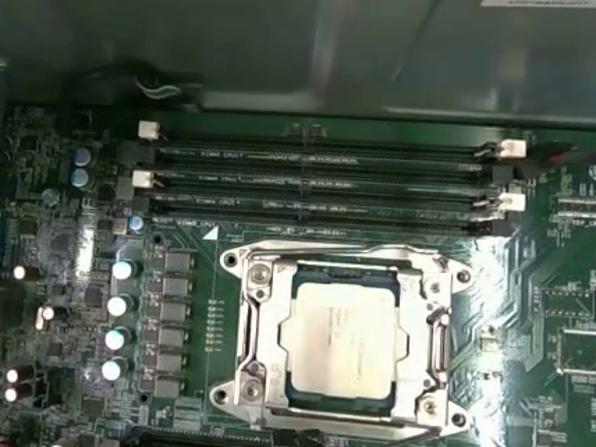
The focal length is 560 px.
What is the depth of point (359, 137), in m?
0.231
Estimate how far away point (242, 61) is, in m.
0.189
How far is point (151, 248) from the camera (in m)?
0.236
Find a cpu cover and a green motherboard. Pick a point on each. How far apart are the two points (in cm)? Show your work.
Cpu cover: pixel (343, 273), depth ≈ 22.3 cm
Green motherboard: pixel (588, 350), depth ≈ 21.4 cm
Difference across the image ≈ 9.9 cm
Depth difference = 22.3 − 21.4 = 0.9 cm
Straight-line distance = √(difference across the image² + depth difference²) = √(9.9² + 0.9²) = 9.9 cm
